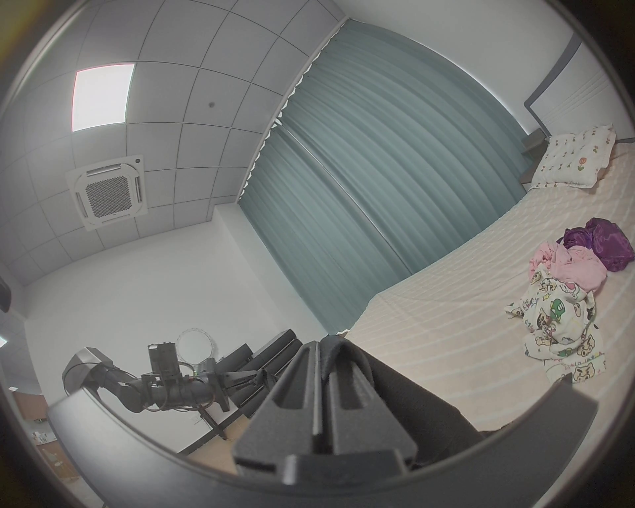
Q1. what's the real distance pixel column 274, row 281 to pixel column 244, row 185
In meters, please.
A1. Just about 1.744 m.

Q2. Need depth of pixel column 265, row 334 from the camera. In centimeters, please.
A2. About 238.9 cm from the camera.

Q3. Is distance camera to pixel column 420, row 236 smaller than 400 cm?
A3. Yes

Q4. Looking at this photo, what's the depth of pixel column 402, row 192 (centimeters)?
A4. It's 144.5 cm away.

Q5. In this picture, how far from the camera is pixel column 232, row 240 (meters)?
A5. Looks like 2.605 m.

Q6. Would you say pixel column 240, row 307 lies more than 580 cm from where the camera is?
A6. No

